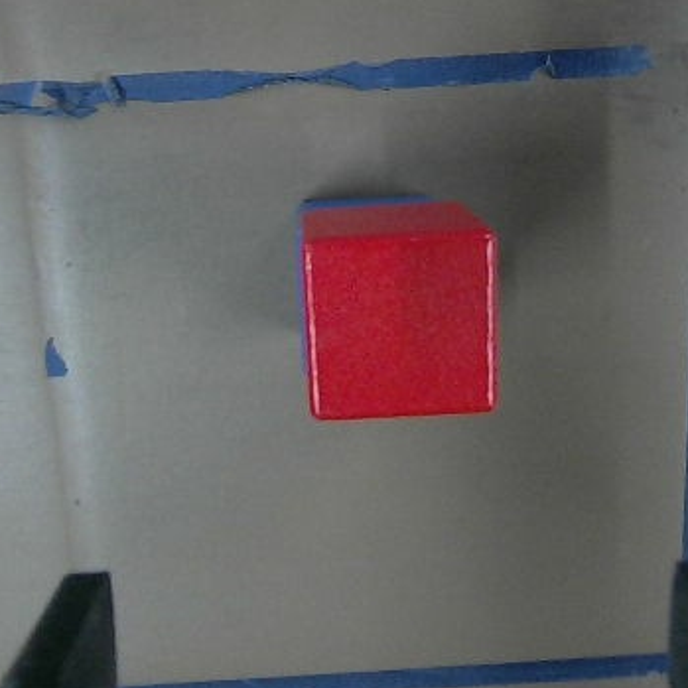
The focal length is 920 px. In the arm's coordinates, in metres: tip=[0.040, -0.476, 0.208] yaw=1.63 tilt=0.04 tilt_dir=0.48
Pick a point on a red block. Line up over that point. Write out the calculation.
Red block: at (399, 316)
Where the gripper would land: (355, 408)
Offset right in the picture ≈ 0.013 m
Offset up in the picture ≈ 0.026 m
Picture right, in the arm's axes = (cos(yaw), sin(yaw)) = (cos(1.63), sin(1.63)) = (-0.059, 0.998)
Picture up, in the arm's axes = (-sin(yaw), cos(yaw)) = (-0.998, -0.059)
Move = offset right · picture right + offset up · picture up = 0.013 · (-0.059, 0.998) + 0.026 · (-0.998, -0.059) = (-0.027, 0.011) m
Goal = tip + move = (0.040, -0.476) + (-0.027, 0.011) = (0.013, -0.465) m
Distance to move = √((-0.027)² + 0.011²) = 0.029 m
Lined up before moving (within 0.02 m)? 0.029 ≥ 0.02, so no
